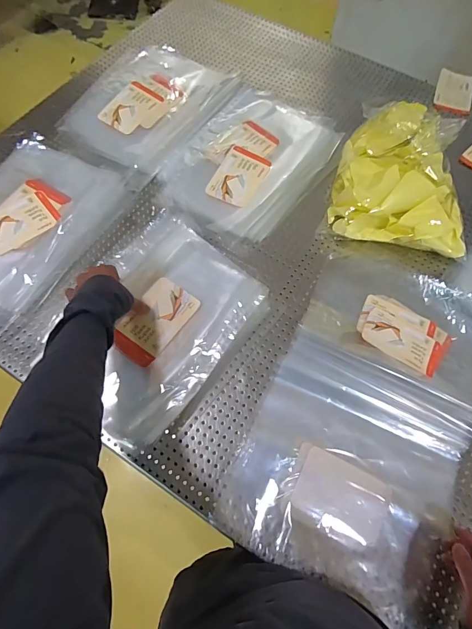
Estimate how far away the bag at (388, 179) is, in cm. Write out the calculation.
Endpoints: (401, 100), (401, 246)
Actual span ≈ 27.5 cm
Apparent span = 246 − 100 = 146 px
Focal length ≈ 360 px
Depth = focal length × actual span / apparent span = 360 × 27.5 / 146 = 67.8 cm
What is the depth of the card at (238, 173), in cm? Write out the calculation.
Endpoints: (253, 153), (222, 202)
Actual span ≈ 11.0 cm
Apparent span = √((253 − 222)² + (202 − 153)²) = 58 px
Depth = focal length × actual span / apparent span = 360 × 11.0 / 58 = 68.3 cm
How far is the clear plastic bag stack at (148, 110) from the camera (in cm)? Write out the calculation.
Endpoints: (58, 131), (239, 79)
Actual span ≈ 40.9 cm
Apparent span = √((239 − 58)² + (131 − 79)²) = 188 px
Depth = focal length × actual span / apparent span = 360 × 40.9 / 188 = 78.3 cm
